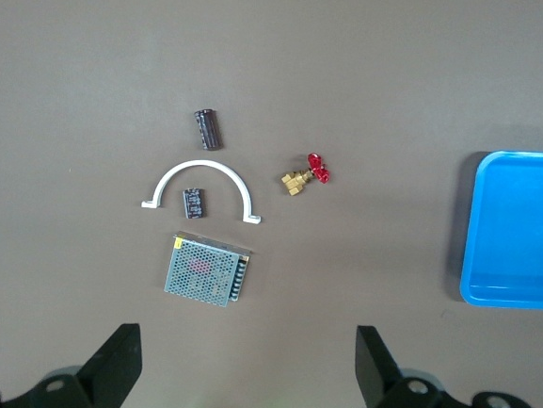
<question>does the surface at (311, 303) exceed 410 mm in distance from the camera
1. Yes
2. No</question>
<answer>1</answer>
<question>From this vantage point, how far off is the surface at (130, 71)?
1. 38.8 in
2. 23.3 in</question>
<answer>2</answer>
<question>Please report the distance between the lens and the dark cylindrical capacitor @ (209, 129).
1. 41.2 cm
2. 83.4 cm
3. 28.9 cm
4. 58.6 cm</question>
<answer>4</answer>
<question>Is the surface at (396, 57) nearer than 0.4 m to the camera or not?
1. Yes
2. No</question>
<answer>2</answer>
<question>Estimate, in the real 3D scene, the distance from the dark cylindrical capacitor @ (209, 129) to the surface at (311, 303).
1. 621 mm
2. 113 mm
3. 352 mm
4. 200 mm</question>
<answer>3</answer>
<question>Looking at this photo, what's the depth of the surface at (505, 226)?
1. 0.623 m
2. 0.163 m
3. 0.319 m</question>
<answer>1</answer>
